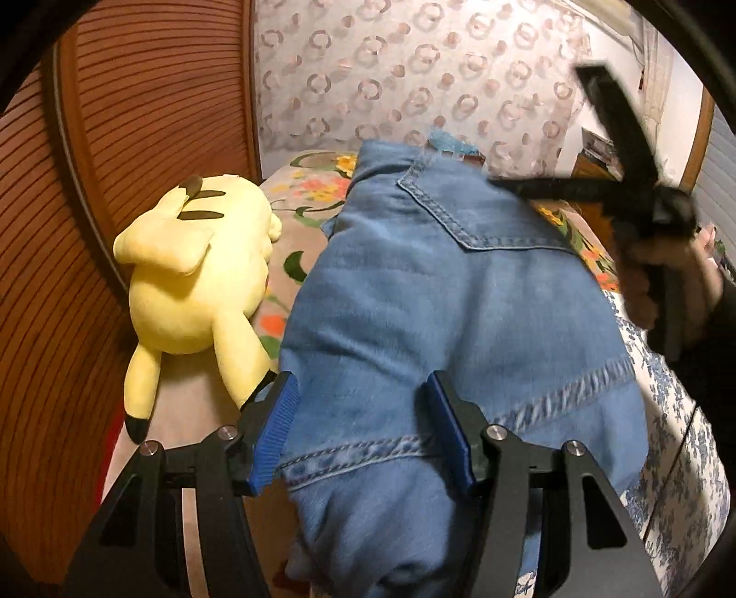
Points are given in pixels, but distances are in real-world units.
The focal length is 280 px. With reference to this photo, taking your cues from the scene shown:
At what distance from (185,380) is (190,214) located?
10.51 inches

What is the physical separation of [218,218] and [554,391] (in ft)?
1.57

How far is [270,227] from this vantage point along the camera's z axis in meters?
0.53

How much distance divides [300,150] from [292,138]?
10.1 cm

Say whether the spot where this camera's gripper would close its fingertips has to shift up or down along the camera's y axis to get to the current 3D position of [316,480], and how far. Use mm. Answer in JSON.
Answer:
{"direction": "down", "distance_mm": 23}

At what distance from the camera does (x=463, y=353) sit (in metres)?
0.11

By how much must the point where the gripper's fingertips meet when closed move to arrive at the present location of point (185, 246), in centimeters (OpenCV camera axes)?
(-20.5, -10.9, 15.2)

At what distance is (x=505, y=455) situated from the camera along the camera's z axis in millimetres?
61

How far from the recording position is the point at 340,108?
1411mm

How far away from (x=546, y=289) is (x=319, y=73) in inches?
71.41

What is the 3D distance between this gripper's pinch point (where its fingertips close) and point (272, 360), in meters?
0.21

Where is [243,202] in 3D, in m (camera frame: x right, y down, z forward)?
(-0.210, -0.191, 0.453)

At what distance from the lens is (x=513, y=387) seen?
94 mm

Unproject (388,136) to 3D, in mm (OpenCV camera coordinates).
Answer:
(177, -1080, 1538)

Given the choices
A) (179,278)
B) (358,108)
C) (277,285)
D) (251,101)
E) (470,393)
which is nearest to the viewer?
(470,393)

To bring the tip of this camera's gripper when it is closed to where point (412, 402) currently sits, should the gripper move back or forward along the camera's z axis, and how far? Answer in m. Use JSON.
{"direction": "back", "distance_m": 0.031}

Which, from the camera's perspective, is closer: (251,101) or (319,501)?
(319,501)

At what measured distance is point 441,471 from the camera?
3.05 inches

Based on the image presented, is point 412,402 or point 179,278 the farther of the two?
point 179,278

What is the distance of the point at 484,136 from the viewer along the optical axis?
1449 millimetres

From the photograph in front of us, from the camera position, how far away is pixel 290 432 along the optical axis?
0.10 m

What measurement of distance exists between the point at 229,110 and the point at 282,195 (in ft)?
1.09

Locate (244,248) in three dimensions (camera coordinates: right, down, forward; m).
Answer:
(-0.176, -0.092, 0.398)

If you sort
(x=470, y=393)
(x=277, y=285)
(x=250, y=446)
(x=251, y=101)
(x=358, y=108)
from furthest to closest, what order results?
(x=358, y=108)
(x=251, y=101)
(x=277, y=285)
(x=470, y=393)
(x=250, y=446)

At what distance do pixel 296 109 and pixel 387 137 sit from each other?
610 millimetres

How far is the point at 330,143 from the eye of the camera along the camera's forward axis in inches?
62.53
